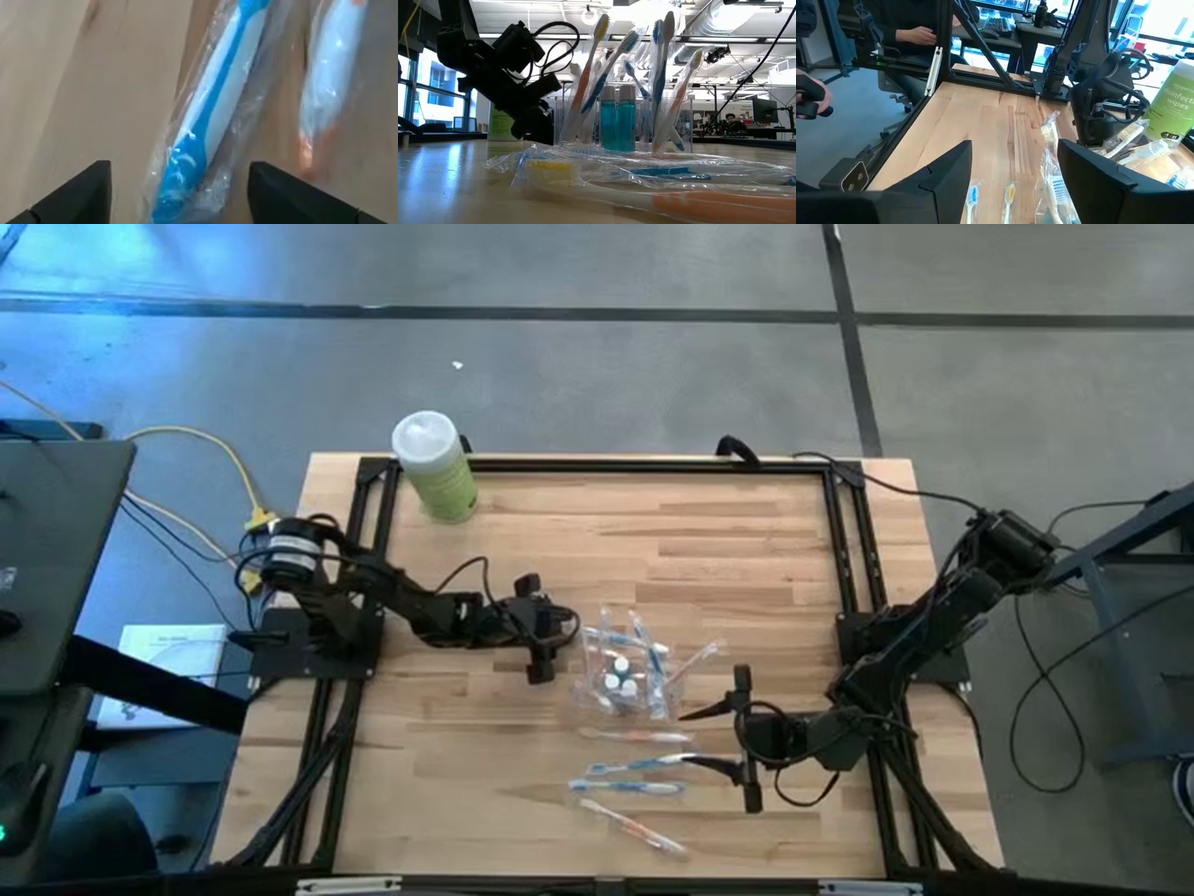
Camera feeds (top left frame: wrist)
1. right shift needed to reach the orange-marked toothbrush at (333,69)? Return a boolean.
True
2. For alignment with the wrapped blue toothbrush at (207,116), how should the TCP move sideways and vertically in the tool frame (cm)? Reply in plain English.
Needs 0.9 cm to the right and 1.6 cm up to point at the wrapped blue toothbrush at (207,116).
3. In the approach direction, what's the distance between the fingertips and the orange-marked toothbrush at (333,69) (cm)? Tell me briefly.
Something like 1.6 cm.
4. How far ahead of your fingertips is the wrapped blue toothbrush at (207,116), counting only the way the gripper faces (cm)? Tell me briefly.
1.3 cm from the fingertips.
